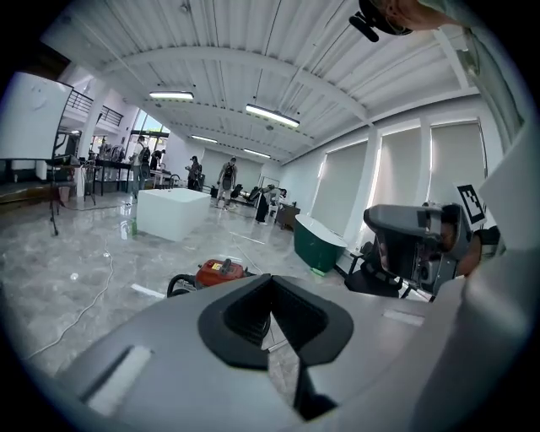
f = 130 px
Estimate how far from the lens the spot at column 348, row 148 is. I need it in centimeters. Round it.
251

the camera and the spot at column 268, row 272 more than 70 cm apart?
yes

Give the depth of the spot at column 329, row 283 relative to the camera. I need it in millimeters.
1523

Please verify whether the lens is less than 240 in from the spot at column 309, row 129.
yes

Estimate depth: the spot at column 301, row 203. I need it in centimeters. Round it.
404

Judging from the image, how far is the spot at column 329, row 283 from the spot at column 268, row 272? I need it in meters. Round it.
0.88

